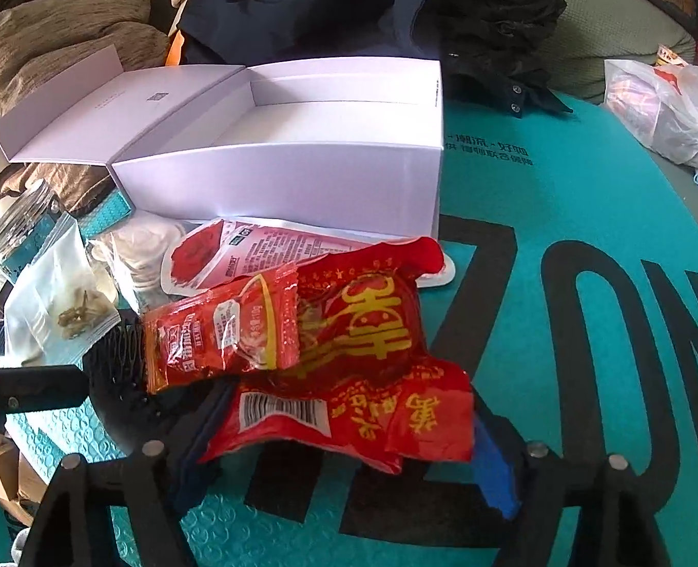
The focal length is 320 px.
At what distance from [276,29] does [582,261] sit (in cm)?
32.7

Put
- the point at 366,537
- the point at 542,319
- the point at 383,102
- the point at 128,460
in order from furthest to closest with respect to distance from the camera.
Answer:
1. the point at 383,102
2. the point at 542,319
3. the point at 366,537
4. the point at 128,460

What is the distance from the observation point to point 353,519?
0.084 m

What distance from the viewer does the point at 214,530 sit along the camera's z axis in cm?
8.0

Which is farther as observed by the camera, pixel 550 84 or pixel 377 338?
pixel 550 84

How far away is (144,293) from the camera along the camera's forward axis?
13.5 centimetres

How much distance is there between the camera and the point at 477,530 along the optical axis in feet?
0.249

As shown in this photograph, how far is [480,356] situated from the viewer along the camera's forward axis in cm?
12.2

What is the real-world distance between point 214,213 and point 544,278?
0.633 ft

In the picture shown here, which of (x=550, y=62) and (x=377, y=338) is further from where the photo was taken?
(x=550, y=62)

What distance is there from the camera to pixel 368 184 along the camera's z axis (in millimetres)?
139

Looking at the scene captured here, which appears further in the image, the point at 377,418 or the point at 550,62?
the point at 550,62

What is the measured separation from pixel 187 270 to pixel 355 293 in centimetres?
9.7

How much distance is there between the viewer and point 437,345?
0.128 metres

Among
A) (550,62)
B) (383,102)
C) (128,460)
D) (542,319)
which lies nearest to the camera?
(128,460)

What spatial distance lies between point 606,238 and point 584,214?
0.025m

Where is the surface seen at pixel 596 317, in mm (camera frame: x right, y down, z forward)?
(130, 16, 128)

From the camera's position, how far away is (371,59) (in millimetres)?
255

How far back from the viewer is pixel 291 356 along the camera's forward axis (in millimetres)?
86

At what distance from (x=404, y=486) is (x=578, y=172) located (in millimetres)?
273

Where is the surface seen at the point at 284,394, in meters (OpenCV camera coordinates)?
(-0.020, 0.034, 0.092)

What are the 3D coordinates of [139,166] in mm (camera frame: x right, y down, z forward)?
(-130, -75, 158)

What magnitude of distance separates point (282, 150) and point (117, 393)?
4.95 inches
